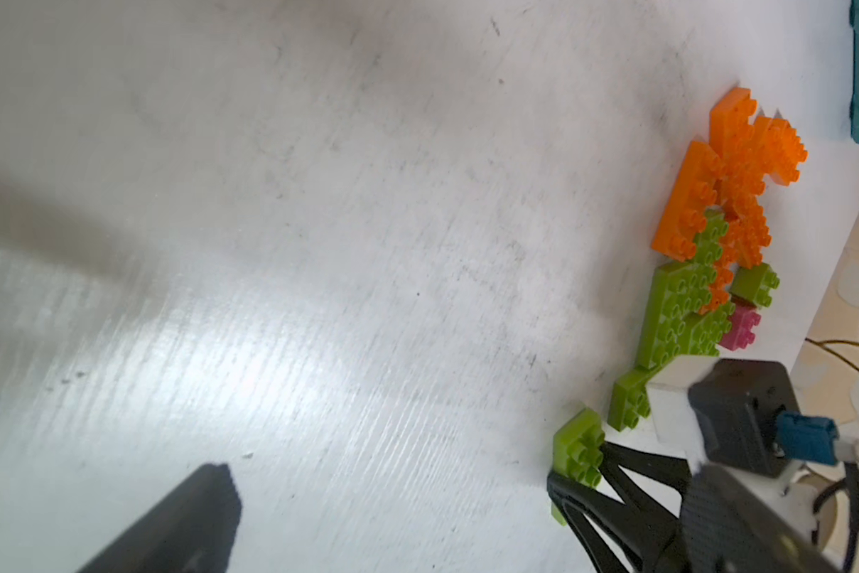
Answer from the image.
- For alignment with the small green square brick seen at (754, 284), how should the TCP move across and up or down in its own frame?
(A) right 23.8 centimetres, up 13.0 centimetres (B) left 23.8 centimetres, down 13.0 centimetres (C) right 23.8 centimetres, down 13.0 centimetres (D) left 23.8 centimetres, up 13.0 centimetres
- C
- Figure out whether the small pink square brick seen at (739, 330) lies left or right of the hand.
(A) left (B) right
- B
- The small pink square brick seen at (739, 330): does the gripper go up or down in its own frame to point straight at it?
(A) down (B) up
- A
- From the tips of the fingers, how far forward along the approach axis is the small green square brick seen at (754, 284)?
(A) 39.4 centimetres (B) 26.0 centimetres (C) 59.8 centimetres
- B
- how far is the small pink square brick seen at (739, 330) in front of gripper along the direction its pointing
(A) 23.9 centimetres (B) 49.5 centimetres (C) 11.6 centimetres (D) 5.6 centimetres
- A
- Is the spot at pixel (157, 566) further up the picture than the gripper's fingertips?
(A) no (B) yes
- A
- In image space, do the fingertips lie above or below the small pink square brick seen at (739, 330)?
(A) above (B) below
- B
